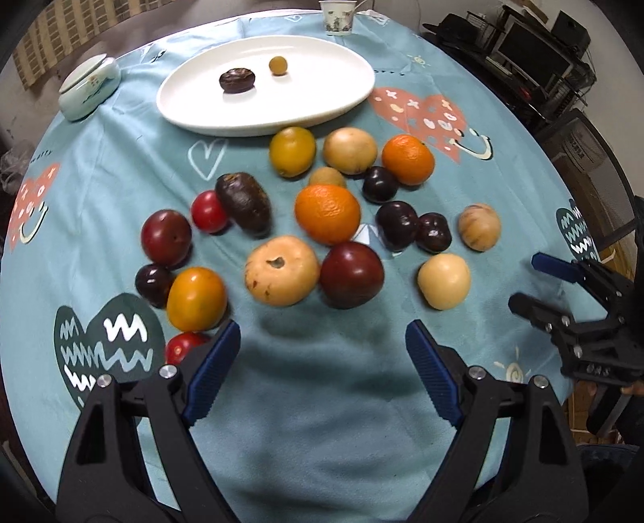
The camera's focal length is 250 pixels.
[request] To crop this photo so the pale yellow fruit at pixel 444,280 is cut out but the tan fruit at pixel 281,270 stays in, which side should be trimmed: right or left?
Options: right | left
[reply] right
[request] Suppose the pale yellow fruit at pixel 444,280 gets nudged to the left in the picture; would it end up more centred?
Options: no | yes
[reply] yes
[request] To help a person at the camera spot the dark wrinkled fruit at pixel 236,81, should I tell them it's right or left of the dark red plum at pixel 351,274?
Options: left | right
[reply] left
